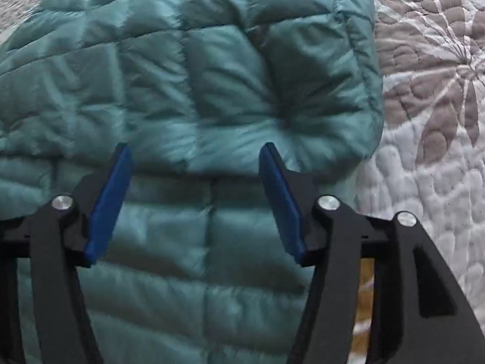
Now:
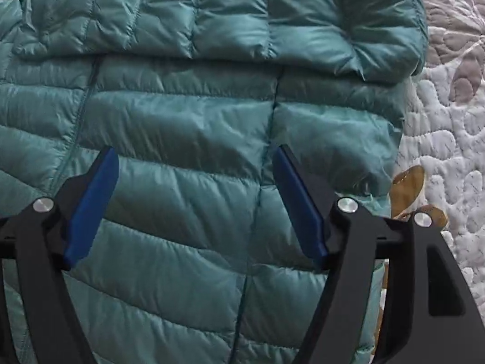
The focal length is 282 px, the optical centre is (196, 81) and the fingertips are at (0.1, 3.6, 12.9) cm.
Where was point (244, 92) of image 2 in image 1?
[181, 200]
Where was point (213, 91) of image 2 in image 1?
[153, 199]
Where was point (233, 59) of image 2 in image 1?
[164, 172]
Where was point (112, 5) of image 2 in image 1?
[51, 108]
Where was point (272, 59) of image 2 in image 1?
[199, 173]
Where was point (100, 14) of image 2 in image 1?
[44, 116]
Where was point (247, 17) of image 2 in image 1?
[172, 124]
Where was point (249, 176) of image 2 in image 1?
[193, 280]
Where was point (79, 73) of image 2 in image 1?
[43, 172]
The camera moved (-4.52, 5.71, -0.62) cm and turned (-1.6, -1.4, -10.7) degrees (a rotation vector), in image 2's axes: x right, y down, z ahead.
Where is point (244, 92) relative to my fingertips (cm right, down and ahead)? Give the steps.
Match in image 1: (181, 200)
Lens distortion: too large to triangulate
Depth ~ 16.0 cm
Right of the camera = (x - centre x) * depth / focal length = (244 - 196) * 16.0 / 282 = 2.7 cm
Down from the camera = (y - centre y) * depth / focal length = (92 - 81) * 16.0 / 282 = 0.6 cm
Offset = (right, down, depth) - fingertips = (2.7, 0.6, 16.0) - (0.1, 3.6, 12.9) = (2.6, -3.0, 3.1) cm
If I closed now, would that point be between the fingertips? no
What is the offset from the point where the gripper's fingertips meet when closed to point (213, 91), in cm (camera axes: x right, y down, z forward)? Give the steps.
Match in image 1: (153, 199)
Lens distortion: too large to triangulate
Depth ~ 16.7 cm
Right of the camera = (x - centre x) * depth / focal length = (213 - 196) * 16.7 / 282 = 1.0 cm
Down from the camera = (y - centre y) * depth / focal length = (91 - 81) * 16.7 / 282 = 0.6 cm
Offset = (right, down, depth) - fingertips = (1.0, 0.6, 16.7) - (0.1, 3.6, 12.9) = (0.9, -3.0, 3.8) cm
If I closed now, would that point be between the fingertips? no
